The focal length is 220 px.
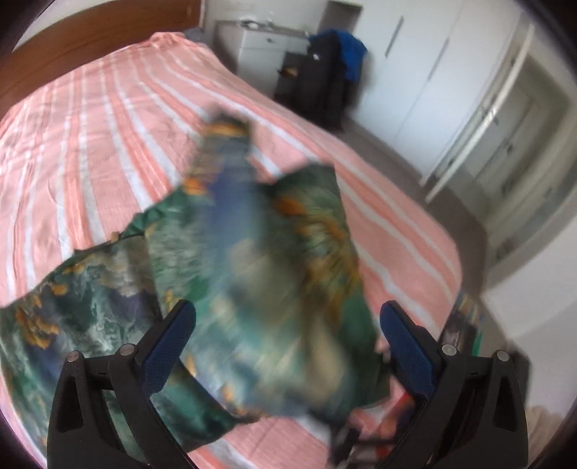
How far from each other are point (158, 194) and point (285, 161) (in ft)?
1.00

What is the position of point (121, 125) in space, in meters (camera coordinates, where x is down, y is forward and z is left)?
(-0.377, 0.505, 0.538)

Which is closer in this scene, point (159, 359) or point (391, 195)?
point (159, 359)

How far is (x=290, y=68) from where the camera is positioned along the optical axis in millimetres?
1579

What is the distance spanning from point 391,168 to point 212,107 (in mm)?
1807

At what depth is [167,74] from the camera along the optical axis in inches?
31.58

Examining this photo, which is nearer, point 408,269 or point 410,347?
point 410,347

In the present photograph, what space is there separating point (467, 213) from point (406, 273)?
2.47 meters

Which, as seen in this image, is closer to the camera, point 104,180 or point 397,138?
point 104,180

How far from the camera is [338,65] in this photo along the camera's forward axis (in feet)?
4.48

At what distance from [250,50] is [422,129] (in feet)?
5.68

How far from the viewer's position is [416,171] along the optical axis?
2004mm

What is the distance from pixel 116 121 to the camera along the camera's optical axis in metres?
0.51

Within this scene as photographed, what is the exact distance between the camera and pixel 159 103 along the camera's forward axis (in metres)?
0.61

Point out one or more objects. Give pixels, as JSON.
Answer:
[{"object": "pink-and-white striped bed", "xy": [107, 125]}, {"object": "white cabinet", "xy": [267, 47]}]

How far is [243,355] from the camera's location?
0.15 metres

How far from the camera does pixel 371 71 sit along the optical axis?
1668mm

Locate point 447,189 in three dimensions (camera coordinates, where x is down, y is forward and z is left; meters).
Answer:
(-0.605, 2.093, -1.920)
